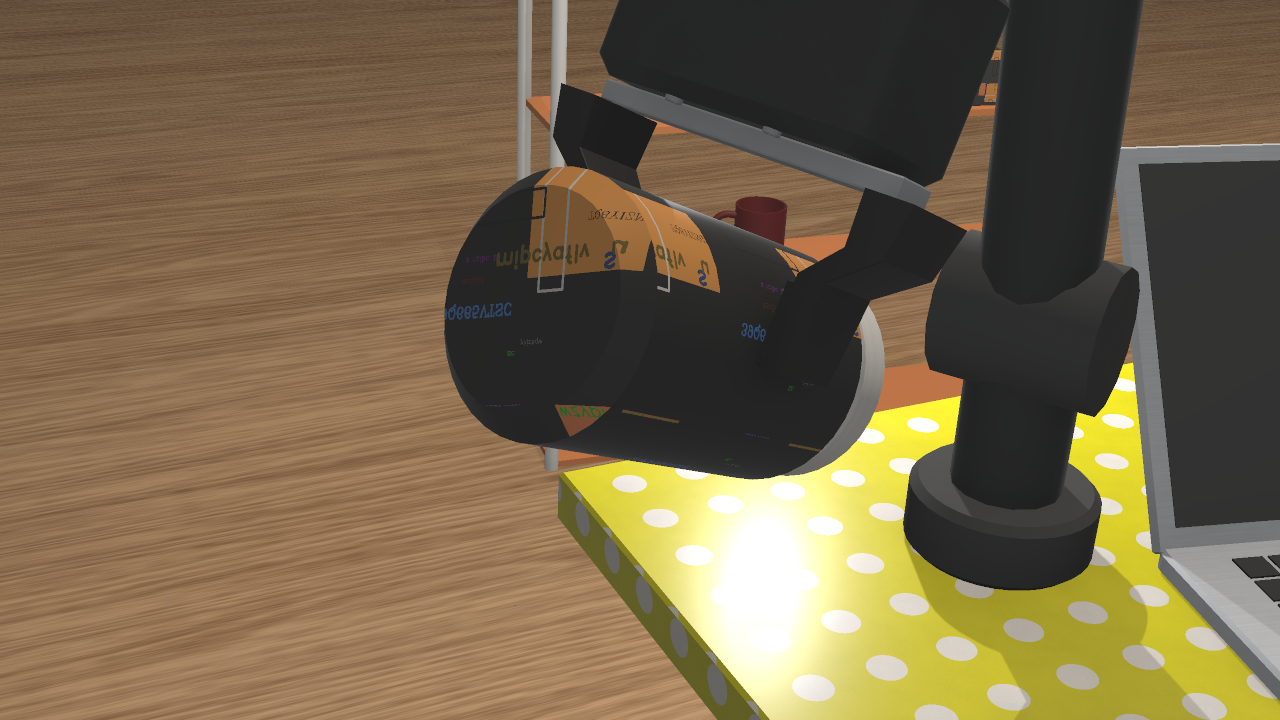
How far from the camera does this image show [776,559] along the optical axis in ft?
2.391

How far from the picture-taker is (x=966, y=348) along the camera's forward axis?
0.685m

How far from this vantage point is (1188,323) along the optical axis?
0.743 meters

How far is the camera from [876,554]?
28.99 inches

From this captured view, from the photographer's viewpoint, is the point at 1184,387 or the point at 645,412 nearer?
the point at 645,412

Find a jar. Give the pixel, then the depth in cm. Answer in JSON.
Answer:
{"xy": [641, 334], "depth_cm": 34.5}

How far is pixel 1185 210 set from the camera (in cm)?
74.9

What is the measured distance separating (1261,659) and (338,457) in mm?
1553

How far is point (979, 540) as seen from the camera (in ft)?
2.302

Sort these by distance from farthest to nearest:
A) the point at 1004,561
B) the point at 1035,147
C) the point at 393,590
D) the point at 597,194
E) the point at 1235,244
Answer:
the point at 393,590 > the point at 1235,244 > the point at 1004,561 > the point at 1035,147 > the point at 597,194

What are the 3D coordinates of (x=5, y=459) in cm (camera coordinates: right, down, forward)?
(-84.2, 13.2, 201.0)

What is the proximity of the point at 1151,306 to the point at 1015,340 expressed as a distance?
0.367ft

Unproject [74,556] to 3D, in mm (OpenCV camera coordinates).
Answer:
(-675, 235, 1808)

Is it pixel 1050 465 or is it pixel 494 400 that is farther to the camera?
pixel 1050 465

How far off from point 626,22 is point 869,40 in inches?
3.02

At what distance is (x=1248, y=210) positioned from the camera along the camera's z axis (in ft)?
2.481

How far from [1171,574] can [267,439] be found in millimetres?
1569

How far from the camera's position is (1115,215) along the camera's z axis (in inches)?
121.60
